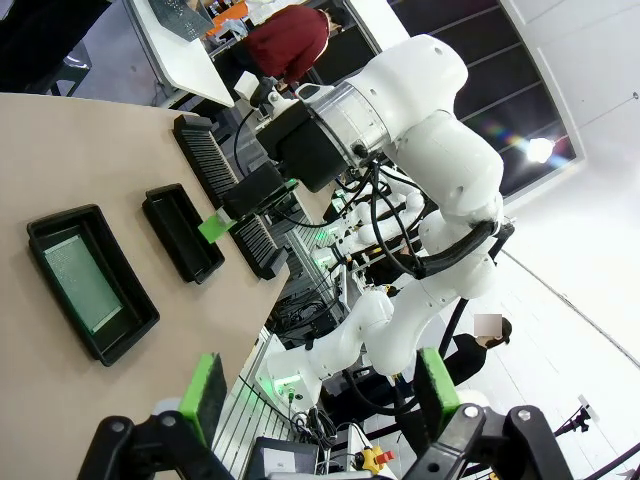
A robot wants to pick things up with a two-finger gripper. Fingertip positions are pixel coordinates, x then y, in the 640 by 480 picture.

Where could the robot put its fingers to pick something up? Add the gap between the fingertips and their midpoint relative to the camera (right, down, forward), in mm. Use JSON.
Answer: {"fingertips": [[53, 207], [72, 238]], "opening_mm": 50, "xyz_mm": [-338, -29, 390]}

